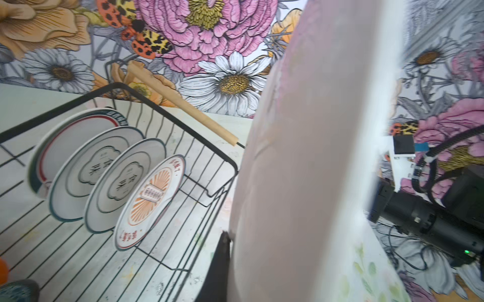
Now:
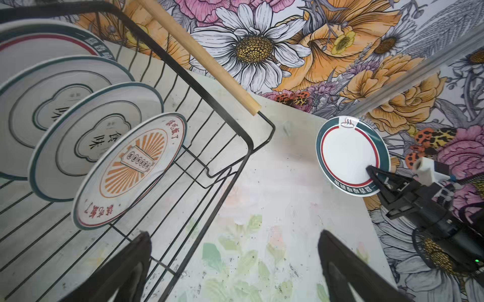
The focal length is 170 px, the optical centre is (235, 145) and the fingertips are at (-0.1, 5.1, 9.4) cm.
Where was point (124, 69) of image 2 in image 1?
[137, 130]
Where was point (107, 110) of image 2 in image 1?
[127, 162]
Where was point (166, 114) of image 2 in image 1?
[170, 157]
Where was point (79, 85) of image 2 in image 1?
[107, 147]
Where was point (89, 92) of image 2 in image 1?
[113, 150]
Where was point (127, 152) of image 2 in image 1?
[144, 189]
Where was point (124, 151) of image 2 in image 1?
[143, 189]
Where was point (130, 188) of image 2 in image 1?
[147, 216]
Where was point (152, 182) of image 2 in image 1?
[163, 208]
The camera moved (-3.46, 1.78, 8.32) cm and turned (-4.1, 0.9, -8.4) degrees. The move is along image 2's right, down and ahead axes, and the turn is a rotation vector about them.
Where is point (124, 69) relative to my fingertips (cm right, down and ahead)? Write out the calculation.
In image 1: (137, 130)
Lens distortion: small, but non-square pixels can throw off triangulation
Depth by eye ≈ 24.0 cm
Right of the camera ≈ -15.8 cm
Down from the camera ≈ -10.0 cm
From the fingertips = (right, down, depth) - fingertips = (-15.8, -10.0, 24.0) - (-0.1, 5.1, 9.4) = (-15.7, -15.1, 14.6) cm
Would the fingertips close on that exact spot? no
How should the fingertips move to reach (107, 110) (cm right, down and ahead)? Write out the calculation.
In image 1: (127, 162)
Lens distortion: small, but non-square pixels can throw off triangulation
Depth by eye ≈ 21.3 cm
Right of the camera ≈ -16.1 cm
Down from the camera ≈ -4.1 cm
From the fingertips = (right, down, depth) - fingertips = (-16.1, -4.1, 21.3) - (-0.1, 5.1, 9.4) = (-16.0, -9.2, 11.9) cm
Would the fingertips close on that exact spot? no
